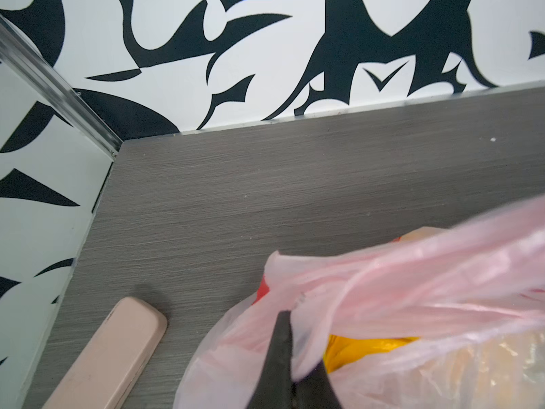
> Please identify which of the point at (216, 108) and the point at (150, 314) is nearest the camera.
The point at (150, 314)
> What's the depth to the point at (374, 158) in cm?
38.9cm
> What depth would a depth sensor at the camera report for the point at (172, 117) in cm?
50.4cm
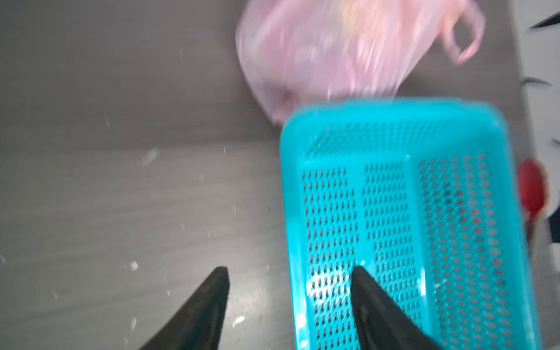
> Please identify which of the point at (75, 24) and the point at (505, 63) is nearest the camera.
The point at (75, 24)
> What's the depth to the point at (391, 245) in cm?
29.6cm
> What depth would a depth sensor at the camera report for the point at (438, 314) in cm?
28.9cm
